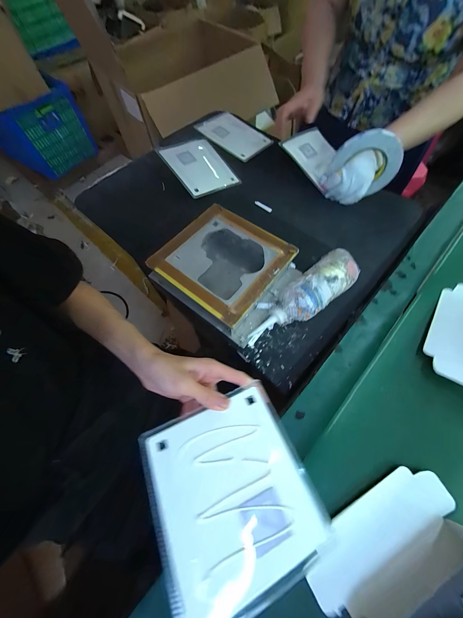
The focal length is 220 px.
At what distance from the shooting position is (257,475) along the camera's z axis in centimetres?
23.3

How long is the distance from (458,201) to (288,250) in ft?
1.335

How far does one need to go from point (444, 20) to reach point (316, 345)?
1.979 feet

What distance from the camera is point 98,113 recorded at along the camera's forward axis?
145.5 centimetres

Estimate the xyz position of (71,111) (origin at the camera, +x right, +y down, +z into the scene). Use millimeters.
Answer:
(-974, -1201, 1327)

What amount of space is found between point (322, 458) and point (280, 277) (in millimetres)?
311

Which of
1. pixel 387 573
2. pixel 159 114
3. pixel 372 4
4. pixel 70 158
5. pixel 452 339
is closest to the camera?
pixel 387 573

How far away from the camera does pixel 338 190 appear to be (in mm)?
487

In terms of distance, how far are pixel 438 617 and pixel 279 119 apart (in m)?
0.780

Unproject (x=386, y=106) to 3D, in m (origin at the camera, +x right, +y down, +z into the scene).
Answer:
(0.364, -0.473, 0.510)

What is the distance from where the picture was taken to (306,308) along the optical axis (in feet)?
1.174

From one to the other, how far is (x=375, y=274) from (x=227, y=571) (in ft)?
1.584

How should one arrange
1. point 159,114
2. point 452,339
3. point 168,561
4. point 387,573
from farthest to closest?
point 159,114 > point 452,339 > point 387,573 > point 168,561

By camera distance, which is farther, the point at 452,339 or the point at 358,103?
the point at 358,103

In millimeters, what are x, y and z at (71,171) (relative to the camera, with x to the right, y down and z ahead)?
(-1113, -959, 1519)

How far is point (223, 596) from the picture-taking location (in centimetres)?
18.7

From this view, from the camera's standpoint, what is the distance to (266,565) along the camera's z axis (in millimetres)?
200

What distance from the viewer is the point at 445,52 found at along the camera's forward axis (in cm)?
43.1

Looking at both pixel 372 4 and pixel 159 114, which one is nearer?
pixel 372 4

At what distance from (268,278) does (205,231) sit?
16.5 cm

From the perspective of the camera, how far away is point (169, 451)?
246mm

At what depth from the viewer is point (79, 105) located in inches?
55.08

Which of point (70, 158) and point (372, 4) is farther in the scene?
point (70, 158)
